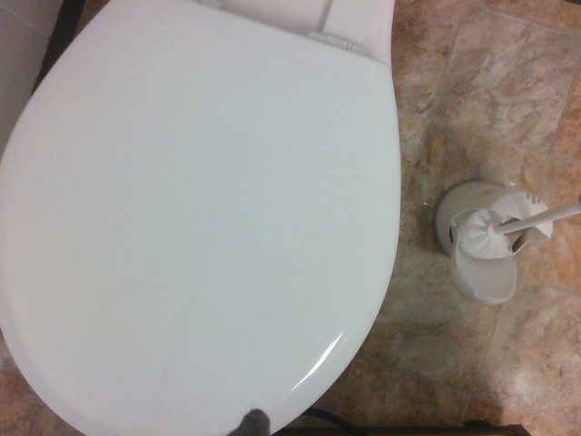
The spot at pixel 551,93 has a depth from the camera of 102.0 cm.
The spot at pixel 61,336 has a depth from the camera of 48.3 cm.
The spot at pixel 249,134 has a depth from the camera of 49.1 cm.
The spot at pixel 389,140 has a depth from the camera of 49.7 cm.
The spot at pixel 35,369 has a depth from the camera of 48.0 cm.
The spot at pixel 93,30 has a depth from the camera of 50.8 cm.
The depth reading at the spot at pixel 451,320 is 102.9 cm.
